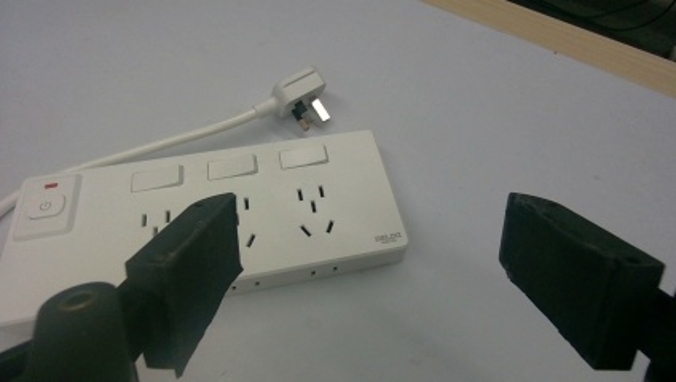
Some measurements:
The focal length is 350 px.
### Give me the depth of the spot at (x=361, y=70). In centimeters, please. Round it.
about 29 cm

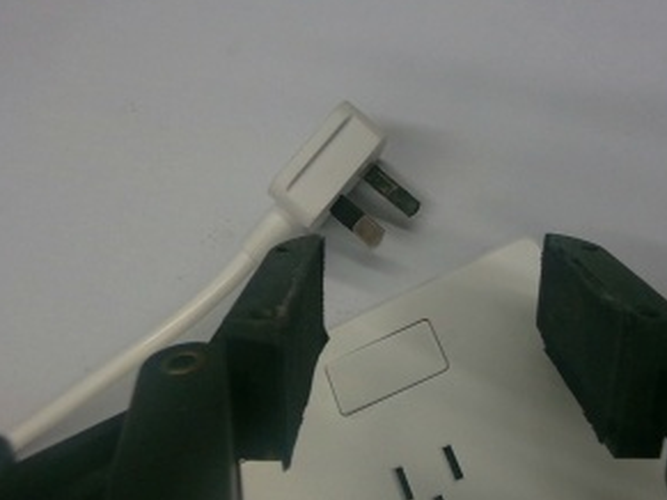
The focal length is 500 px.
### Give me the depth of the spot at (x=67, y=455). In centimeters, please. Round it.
about 7 cm

